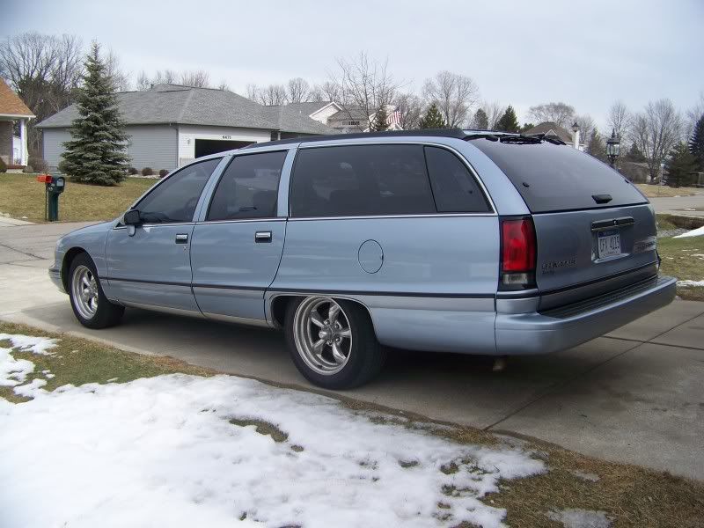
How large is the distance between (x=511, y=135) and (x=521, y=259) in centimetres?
123

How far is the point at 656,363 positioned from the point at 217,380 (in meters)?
3.24

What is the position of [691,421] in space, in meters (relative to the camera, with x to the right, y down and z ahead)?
(1.97, 0.91, 3.96)

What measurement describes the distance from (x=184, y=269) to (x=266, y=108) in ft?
125

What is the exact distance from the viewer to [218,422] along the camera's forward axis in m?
3.96

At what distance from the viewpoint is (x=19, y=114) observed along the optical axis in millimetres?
34250

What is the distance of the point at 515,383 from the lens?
4.78 m

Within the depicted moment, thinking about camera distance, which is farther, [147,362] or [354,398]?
[147,362]

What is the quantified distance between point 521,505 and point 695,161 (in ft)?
257

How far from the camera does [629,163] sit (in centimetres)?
7694

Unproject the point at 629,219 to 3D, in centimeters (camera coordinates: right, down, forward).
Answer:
(186, -30, 458)

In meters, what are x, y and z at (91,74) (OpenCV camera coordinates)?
(-10.63, -7.72, 27.84)

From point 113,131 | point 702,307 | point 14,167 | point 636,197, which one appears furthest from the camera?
point 14,167

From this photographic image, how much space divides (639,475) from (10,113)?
36.8m

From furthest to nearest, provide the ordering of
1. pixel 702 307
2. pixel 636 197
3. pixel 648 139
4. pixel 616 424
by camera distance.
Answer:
1. pixel 648 139
2. pixel 702 307
3. pixel 636 197
4. pixel 616 424

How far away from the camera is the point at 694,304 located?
7191 mm

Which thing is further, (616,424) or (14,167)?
(14,167)

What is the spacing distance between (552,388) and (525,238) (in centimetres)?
138

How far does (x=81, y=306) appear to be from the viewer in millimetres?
6734

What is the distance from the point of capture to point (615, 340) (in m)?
5.86

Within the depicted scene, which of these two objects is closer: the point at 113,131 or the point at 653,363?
the point at 653,363

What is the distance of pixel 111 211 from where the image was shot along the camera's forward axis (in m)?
21.8

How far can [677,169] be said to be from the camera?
6769 cm
